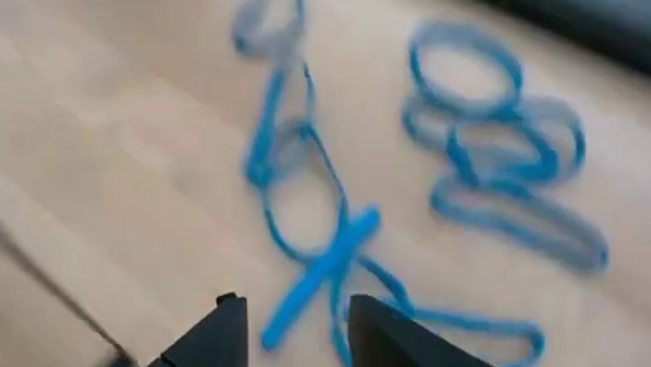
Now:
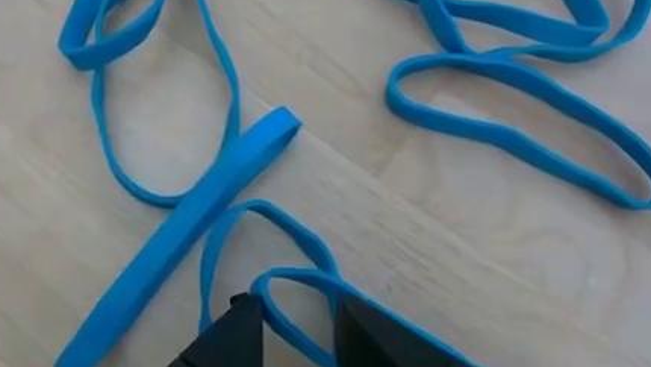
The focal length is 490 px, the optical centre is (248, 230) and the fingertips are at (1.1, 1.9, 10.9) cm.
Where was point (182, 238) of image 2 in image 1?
[322, 278]
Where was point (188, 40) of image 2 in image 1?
[315, 171]
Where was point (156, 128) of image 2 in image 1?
[300, 218]
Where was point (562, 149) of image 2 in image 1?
[541, 231]
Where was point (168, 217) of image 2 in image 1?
[314, 266]
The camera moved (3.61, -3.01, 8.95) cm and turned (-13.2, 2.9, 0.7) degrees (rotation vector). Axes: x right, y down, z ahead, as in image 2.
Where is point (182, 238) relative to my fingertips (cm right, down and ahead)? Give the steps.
Match in image 1: (322, 278)
Lens distortion: small
With the camera's turn undone = (322, 278) rotated by (13.2, -2.9, -0.7) degrees = (297, 164)
Parallax in x = 297 - 182 = 115 px
Pixels from centre = 297 - 248 = 49 px
Depth = (focal length · move right - pixels from centre · move ahead) / parallax = (490 · 3.61 - 49 · 8.95) / 115 = (1768.9 - 438.55) / 115 = 1330.35 / 115 = 11.6 cm
Right of the camera = (x - centre x) · depth / focal length = (182 - 248) · 11.6 / 490 = -1.6 cm
Down from the camera = (y - centre y) · depth / focal length = (238 - 230) · 11.6 / 490 = 0.2 cm
From the fingertips = (right, down, depth) - fingertips = (-1.6, 0.2, 11.6) - (1.1, 1.9, 10.9) = (-2.7, -1.7, 0.7) cm
Is that point where the fingertips would close? maybe
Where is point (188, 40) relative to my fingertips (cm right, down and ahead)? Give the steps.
Match in image 1: (315, 171)
Lens distortion: small
With the camera's turn undone = (315, 171) rotated by (13.2, -2.9, -0.7) degrees = (291, 51)
Parallax in x = 291 - 188 = 103 px
Pixels from centre = 291 - 248 = 43 px
Depth = (focal length · move right - pixels from centre · move ahead) / parallax = (490 · 3.61 - 43 · 8.95) / 103 = (1768.9 - 384.85) / 103 = 1384.05 / 103 = 13.4 cm
Right of the camera = (x - centre x) · depth / focal length = (188 - 248) · 13.4 / 490 = -1.6 cm
Down from the camera = (y - centre y) · depth / focal length = (40 - 230) · 13.4 / 490 = -5.2 cm
From the fingertips = (right, down, depth) - fingertips = (-1.6, -5.2, 13.4) - (1.1, 1.9, 10.9) = (-2.7, -7.1, 2.5) cm
Is that point where the fingertips would close? no
